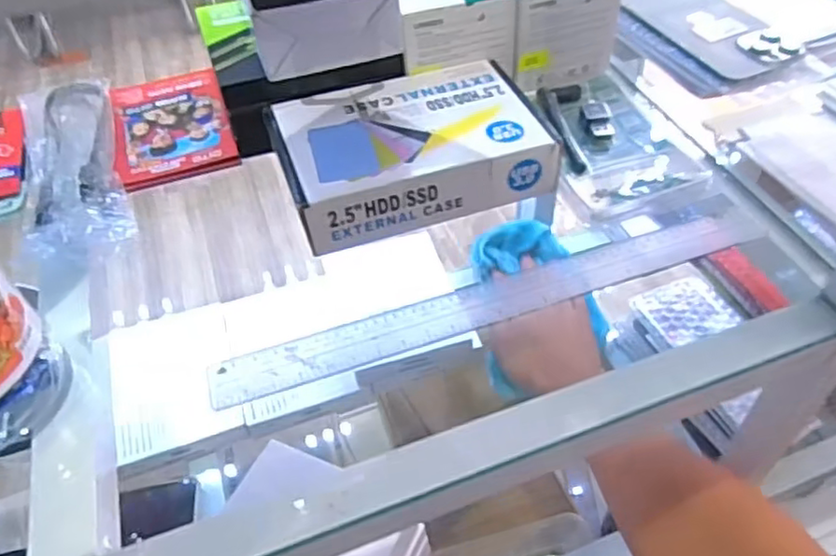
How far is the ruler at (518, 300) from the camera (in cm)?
33.6
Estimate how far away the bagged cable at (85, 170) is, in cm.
39.0
